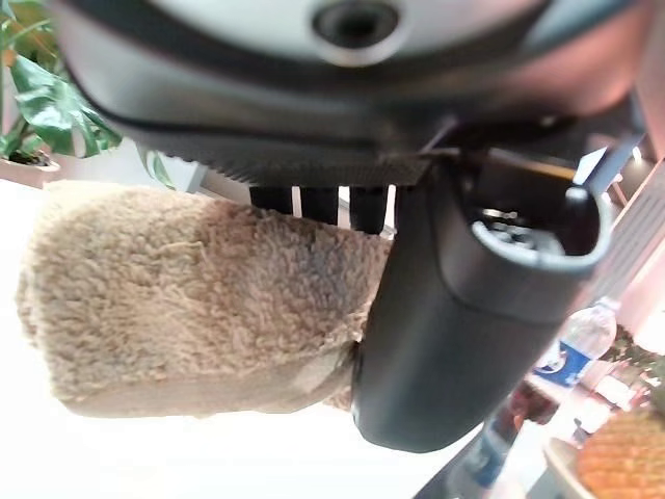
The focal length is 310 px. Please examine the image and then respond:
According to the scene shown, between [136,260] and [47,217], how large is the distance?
0.084 feet

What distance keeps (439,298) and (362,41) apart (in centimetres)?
4.5

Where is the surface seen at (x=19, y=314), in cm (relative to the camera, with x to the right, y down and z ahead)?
(-9.3, 1.4, 8.7)

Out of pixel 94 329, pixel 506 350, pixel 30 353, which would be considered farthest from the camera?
pixel 30 353

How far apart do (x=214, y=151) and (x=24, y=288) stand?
7.6cm

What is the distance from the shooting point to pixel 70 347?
0.283ft

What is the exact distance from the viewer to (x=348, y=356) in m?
0.102

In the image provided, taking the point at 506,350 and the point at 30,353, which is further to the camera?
the point at 30,353

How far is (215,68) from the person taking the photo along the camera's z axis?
0.154ft

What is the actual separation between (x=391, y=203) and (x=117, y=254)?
3.69 inches

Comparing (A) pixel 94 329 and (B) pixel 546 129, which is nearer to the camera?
(B) pixel 546 129

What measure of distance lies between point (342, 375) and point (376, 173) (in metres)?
0.066

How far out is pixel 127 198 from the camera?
0.094 meters

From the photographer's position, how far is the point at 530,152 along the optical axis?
0.055m

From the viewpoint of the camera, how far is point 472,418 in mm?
79

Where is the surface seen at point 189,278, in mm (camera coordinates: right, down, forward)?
(-47, 4, 93)

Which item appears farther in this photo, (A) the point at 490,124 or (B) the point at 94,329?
(B) the point at 94,329

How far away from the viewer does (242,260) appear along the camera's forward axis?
97 millimetres

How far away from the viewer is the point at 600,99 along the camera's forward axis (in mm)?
50

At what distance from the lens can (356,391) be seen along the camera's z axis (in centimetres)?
9.6

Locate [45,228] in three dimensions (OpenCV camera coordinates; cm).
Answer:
(-8.3, -1.0, 8.5)

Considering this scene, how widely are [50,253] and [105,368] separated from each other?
1.37 inches

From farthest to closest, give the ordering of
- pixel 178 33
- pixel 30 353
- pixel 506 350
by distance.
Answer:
pixel 30 353 → pixel 506 350 → pixel 178 33
